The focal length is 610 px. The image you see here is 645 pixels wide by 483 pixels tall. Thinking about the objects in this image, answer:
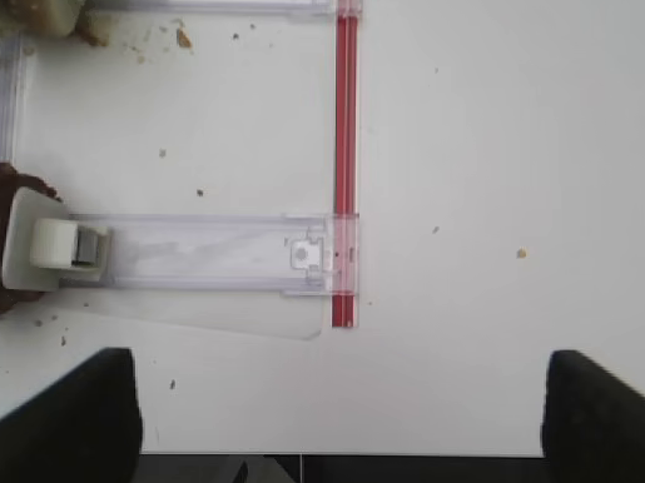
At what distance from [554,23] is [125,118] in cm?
21.6

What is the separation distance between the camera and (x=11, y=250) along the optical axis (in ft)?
0.769

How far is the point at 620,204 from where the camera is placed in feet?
0.965

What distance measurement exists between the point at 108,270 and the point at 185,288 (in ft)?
0.121

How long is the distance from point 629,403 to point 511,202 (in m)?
0.211

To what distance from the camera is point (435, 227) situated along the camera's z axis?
29.4 centimetres

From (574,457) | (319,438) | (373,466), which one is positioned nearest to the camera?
(574,457)

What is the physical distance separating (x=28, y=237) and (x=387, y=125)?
16.6 centimetres

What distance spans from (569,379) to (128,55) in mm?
265

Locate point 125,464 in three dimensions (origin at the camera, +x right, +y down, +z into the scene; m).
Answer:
(-0.036, 0.041, 0.115)

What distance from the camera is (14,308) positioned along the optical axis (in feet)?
0.955

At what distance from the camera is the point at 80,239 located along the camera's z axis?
26.1 centimetres

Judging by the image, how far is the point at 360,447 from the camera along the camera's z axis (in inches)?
11.19

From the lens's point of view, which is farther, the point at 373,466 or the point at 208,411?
the point at 373,466

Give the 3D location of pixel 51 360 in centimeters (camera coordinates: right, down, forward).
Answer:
(-12.4, 5.5, 28.9)

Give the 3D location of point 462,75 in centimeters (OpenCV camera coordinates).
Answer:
(7.0, -8.2, 30.0)

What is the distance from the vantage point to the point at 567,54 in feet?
0.984

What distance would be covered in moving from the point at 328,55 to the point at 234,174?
0.247 feet

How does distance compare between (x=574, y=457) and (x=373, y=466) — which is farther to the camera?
(x=373, y=466)

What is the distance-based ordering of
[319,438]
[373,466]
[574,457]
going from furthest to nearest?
1. [373,466]
2. [319,438]
3. [574,457]

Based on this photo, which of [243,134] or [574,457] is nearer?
[574,457]

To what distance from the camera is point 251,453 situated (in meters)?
0.287

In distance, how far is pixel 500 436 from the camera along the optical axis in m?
0.284
